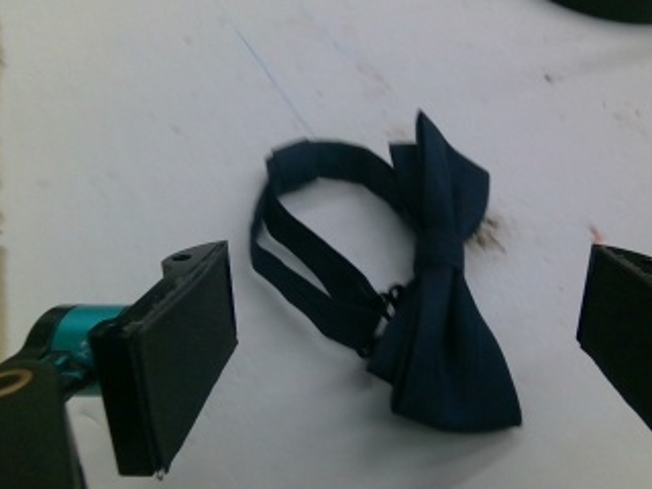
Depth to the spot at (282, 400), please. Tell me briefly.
About 14.4 cm.
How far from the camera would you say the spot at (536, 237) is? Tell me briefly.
Roughly 19.1 cm from the viewpoint.
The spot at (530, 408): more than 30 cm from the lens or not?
Nope.
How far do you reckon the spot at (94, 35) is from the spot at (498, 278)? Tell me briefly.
Roughly 27.2 cm.
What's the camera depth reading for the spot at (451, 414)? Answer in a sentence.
It's roughly 13.0 cm from the lens.
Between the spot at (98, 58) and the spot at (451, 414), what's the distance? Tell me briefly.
Somewhere around 26.5 cm.
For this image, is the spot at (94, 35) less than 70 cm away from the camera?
Yep.
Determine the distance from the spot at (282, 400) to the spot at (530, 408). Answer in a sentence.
My estimate is 8.3 cm.
